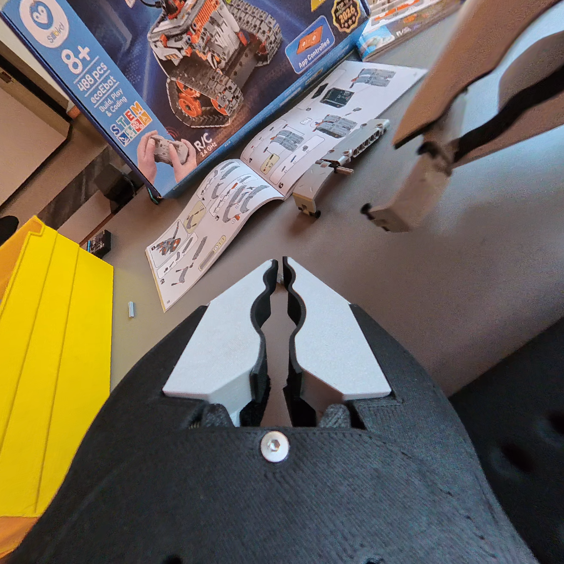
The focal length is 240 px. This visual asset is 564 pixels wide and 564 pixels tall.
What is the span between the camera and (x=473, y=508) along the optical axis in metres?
0.04

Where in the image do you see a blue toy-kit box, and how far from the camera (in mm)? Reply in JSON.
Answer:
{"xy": [213, 76], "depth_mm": 267}

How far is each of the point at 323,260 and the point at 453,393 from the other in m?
0.12

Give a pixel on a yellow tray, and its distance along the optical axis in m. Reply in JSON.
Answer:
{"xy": [55, 305], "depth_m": 0.241}

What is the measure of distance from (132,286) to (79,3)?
0.982 feet

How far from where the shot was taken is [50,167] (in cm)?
461.6

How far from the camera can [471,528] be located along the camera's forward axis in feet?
0.13

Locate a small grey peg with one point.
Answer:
(278, 278)

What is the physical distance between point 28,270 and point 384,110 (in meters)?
0.39

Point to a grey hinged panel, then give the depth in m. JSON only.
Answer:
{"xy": [335, 158], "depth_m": 0.206}

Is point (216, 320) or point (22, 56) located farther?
point (22, 56)

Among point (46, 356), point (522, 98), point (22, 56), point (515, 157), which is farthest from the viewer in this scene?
point (22, 56)

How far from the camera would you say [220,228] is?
0.26m

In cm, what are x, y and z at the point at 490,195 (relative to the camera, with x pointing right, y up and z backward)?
(14.0, 5.8, -15.9)

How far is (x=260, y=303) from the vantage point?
0.329ft

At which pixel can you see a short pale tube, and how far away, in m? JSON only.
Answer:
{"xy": [131, 309], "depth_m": 0.286}

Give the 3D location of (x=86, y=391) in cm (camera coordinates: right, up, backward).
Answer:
(-18.4, -10.3, -22.3)

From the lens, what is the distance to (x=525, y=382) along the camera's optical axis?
103mm

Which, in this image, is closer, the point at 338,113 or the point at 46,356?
the point at 46,356

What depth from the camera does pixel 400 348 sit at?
0.252 feet

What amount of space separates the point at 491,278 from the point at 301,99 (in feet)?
1.03

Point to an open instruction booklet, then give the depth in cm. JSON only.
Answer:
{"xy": [244, 189], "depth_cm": 26.0}

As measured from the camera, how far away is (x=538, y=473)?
89mm
